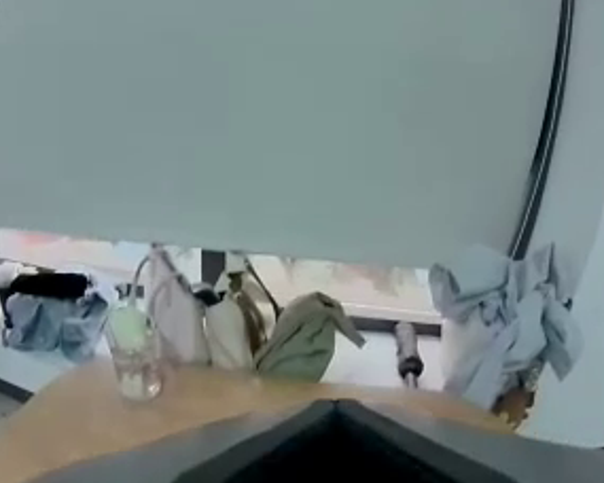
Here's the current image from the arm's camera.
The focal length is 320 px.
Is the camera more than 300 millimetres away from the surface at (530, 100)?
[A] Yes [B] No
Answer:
A
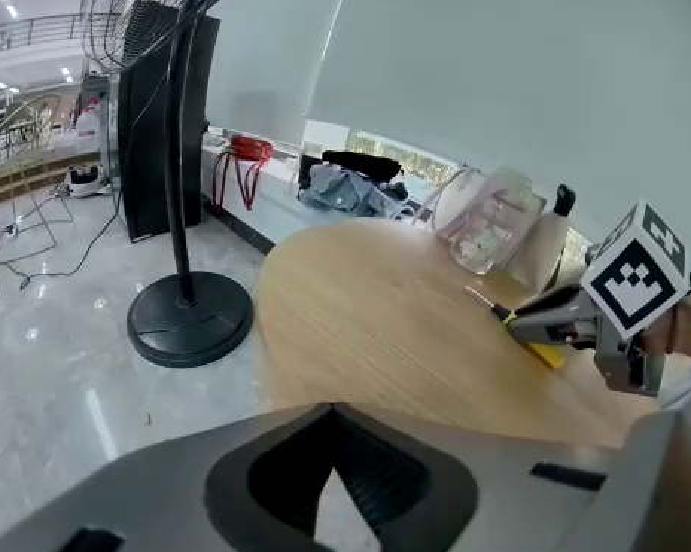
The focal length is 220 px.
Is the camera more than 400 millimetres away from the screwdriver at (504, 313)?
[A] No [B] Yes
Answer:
A
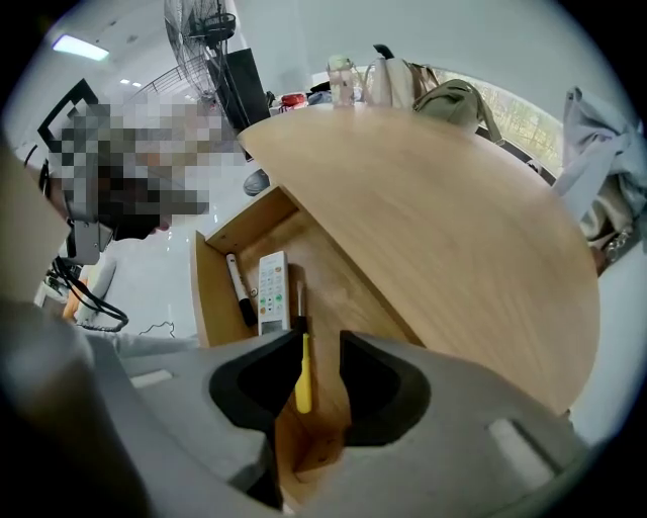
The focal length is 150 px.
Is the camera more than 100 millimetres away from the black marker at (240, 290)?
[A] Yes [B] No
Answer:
A
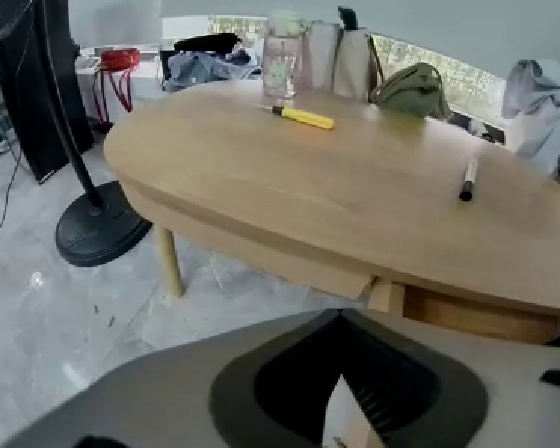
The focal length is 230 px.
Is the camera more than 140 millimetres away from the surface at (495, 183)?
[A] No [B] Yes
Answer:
B
